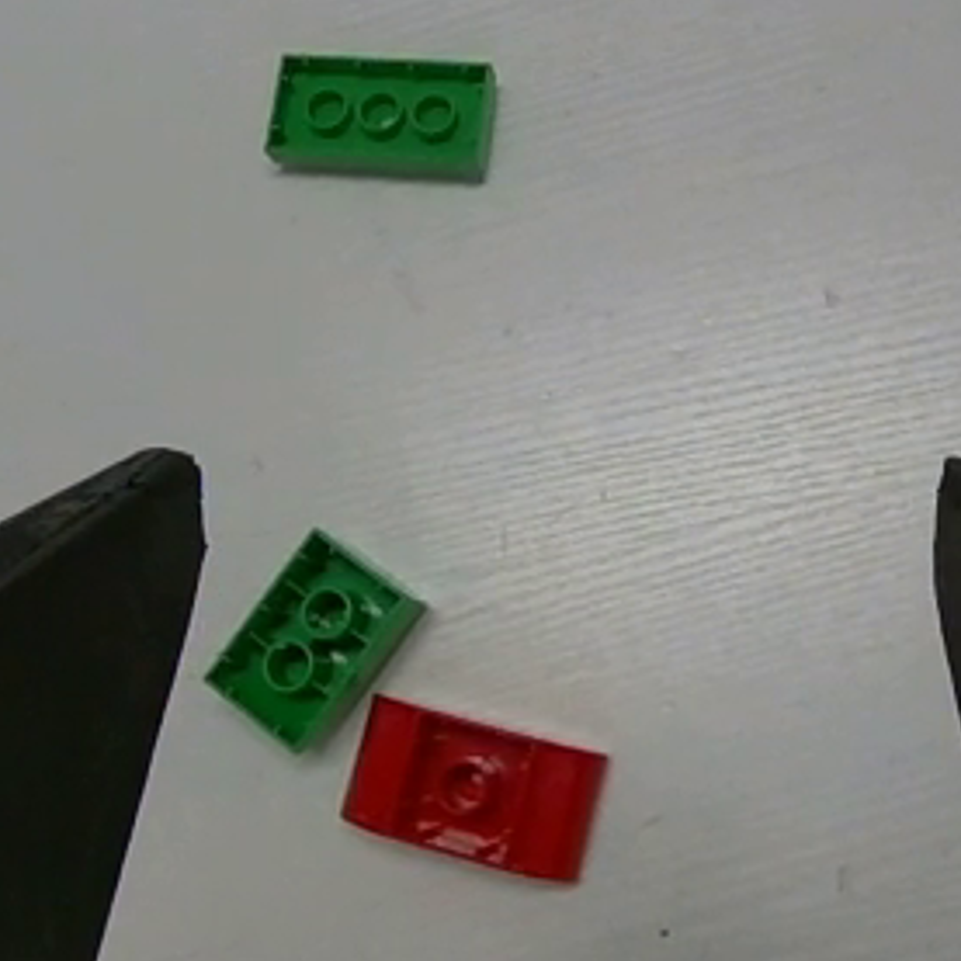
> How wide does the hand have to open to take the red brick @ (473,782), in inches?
Approximately 1.3 in
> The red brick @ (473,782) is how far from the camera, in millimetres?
Approximately 339 mm
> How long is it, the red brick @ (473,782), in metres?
Approximately 0.059 m
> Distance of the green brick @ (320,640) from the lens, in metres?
Approximately 0.352 m
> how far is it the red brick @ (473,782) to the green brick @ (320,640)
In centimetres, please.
Approximately 5.4 cm
